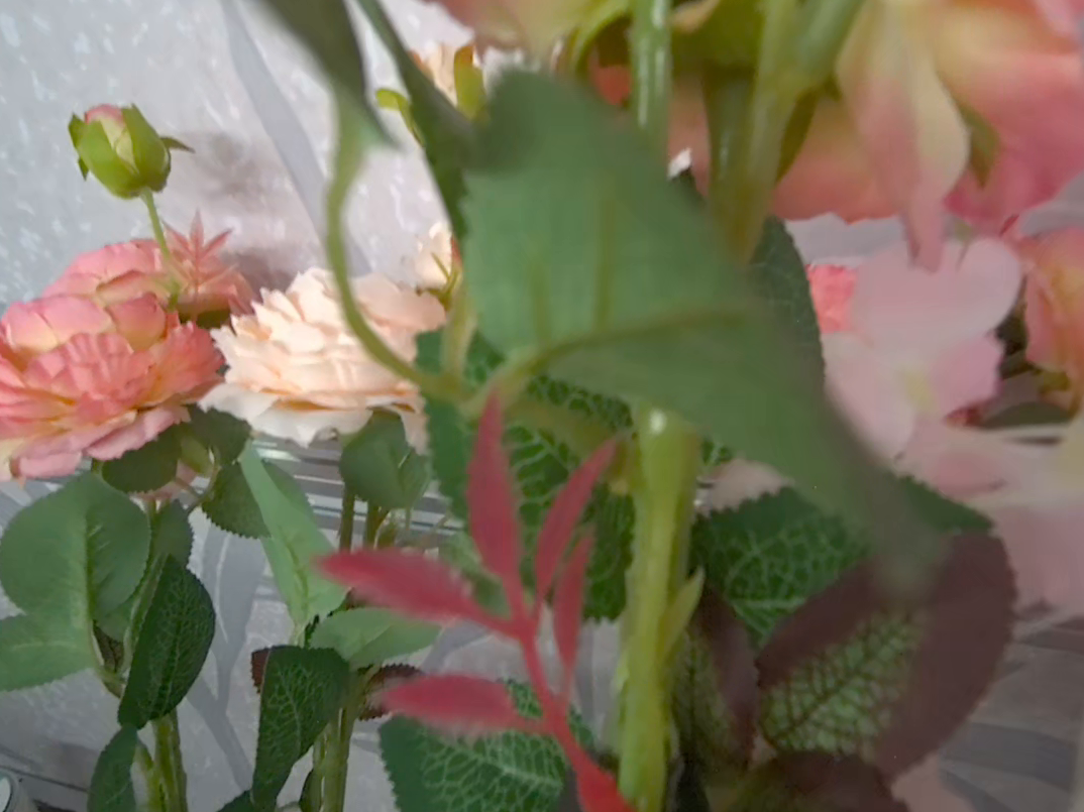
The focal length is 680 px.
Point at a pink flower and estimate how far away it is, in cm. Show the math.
Position in the image: (86, 374)
Opposite edges: (47, 297), (104, 459)
Span in the image = √((104 - 47)² + (459 - 297)²) = 172 px
Actual span ≈ 5.2 cm
Distance from the camera = focal length · actual span / span in the image = 680 · 5.2 / 172 = 20.6 cm
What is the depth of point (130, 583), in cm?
21.3
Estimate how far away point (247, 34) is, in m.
0.28
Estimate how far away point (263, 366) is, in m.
0.18
